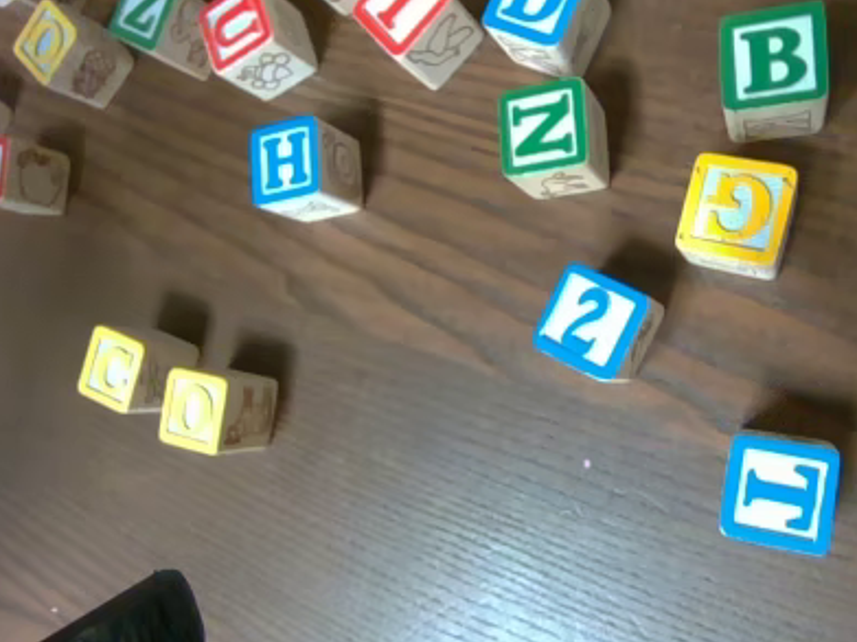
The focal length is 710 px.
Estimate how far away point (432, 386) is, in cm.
27.2
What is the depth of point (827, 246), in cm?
22.9
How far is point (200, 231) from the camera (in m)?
0.314
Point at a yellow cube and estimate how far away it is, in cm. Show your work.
Position in the image: (739, 209)
Endpoints: (686, 203), (788, 225)
Size in pixels = √((788 - 686)² + (225 - 203)²) = 104 px
Actual size ≈ 3.0 cm
Depth = focal length × actual size / size in pixels = 710 × 3.0 / 104 = 20.5 cm
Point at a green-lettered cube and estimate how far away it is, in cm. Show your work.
Position in the image: (549, 112)
Endpoints: (546, 83), (559, 197)
Size in pixels = √((559 - 546)² + (197 - 83)²) = 115 px
Actual size ≈ 3.8 cm
Depth = focal length × actual size / size in pixels = 710 × 3.8 / 115 = 23.5 cm
